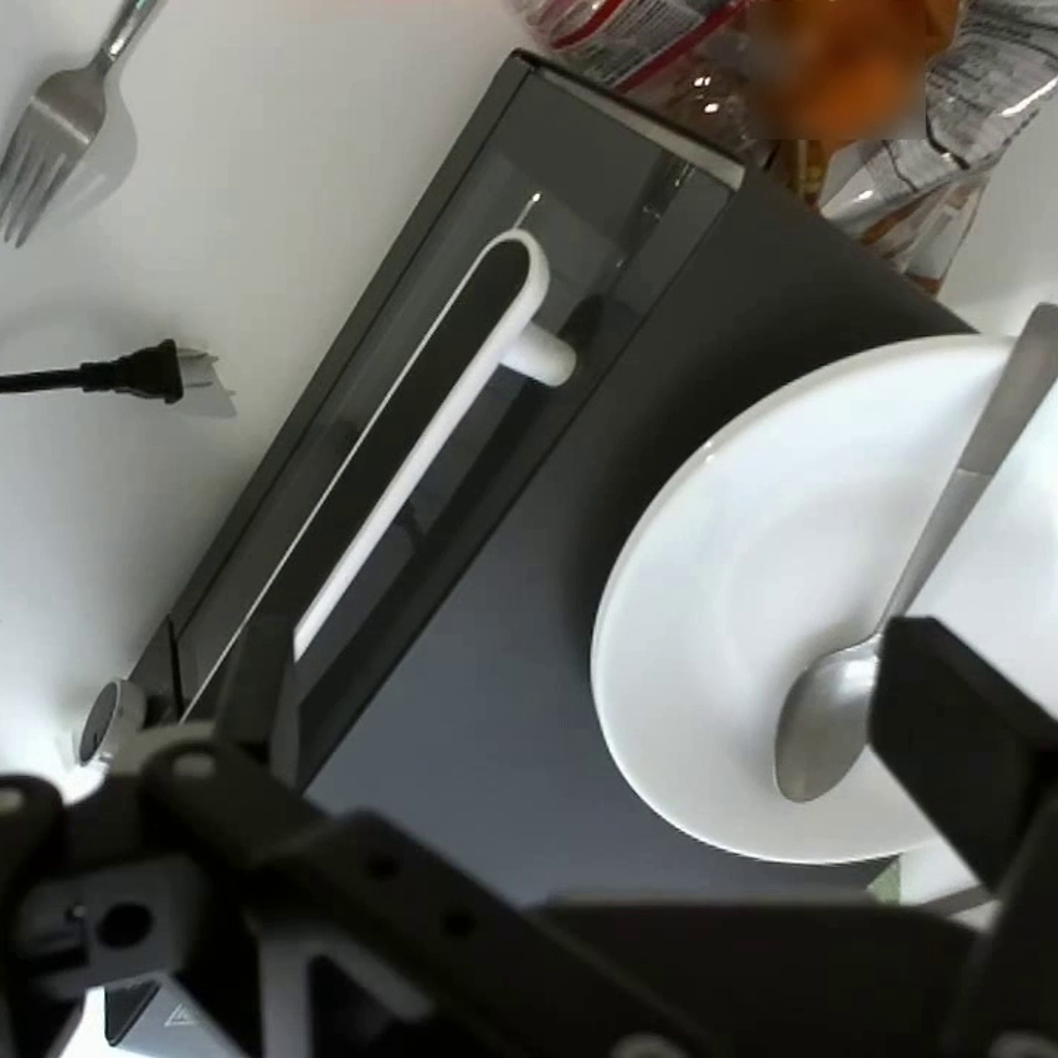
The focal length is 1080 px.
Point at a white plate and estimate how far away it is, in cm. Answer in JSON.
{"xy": [742, 588], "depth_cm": 30.2}
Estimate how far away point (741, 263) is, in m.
0.270
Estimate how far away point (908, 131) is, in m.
0.402
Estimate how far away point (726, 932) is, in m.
0.093
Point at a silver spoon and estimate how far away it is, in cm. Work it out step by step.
Position in the image: (930, 551)
Opposite edges: (785, 795), (1049, 304)
Size in the image = √((1049 - 785)² + (795 - 304)²) = 557 px
Actual size ≈ 15.7 cm
Distance from the camera = focal length · actual size / size in the image = 1080 · 15.7 / 557 = 30.4 cm
